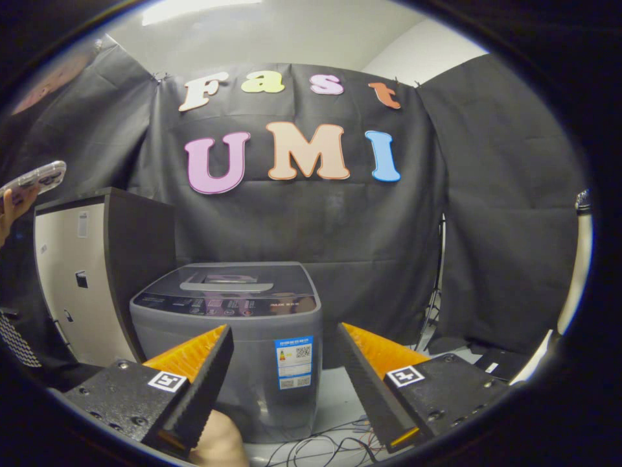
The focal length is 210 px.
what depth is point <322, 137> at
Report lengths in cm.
77.3
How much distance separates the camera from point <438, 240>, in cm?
86.5
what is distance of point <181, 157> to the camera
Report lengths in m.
0.684
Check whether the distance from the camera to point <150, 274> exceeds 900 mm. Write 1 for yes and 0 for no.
0
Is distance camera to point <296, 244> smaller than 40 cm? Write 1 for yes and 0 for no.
0
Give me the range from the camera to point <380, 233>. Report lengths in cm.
81.0
